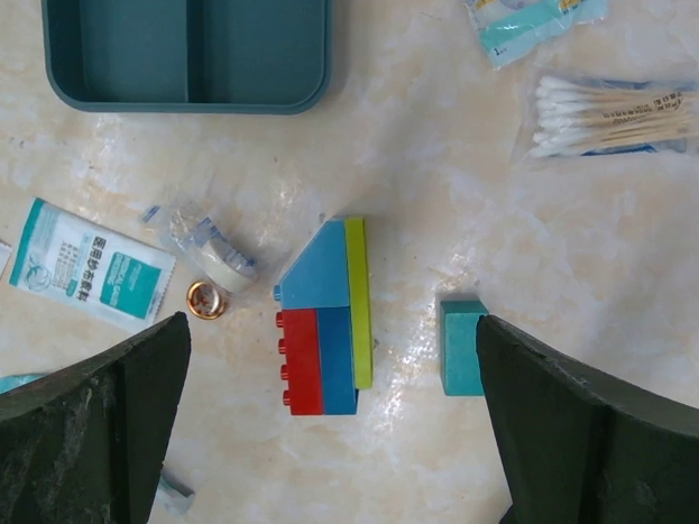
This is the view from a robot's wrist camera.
Input: Give three numbers, x, y, z, in meters: the position of the tape roll relative to the camera, with axes x right, y down, z forward.
Output: (-0.073, -0.005, 0.278)
